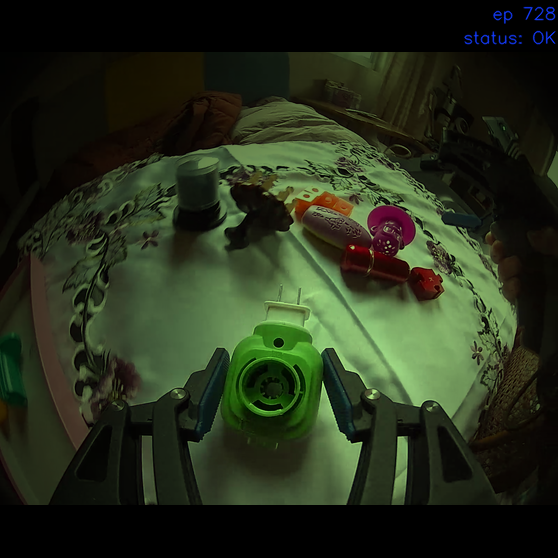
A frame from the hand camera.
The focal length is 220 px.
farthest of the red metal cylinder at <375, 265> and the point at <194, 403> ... the red metal cylinder at <375, 265>
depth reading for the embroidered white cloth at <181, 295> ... 15.5 centimetres
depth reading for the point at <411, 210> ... 28.5 centimetres
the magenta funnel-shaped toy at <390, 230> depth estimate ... 17.9 centimetres
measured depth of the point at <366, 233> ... 19.2 centimetres
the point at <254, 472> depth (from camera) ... 9.8 centimetres
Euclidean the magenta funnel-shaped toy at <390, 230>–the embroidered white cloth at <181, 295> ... 19.6 centimetres
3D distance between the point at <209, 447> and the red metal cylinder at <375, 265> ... 19.1 centimetres
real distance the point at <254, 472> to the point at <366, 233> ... 21.9 centimetres
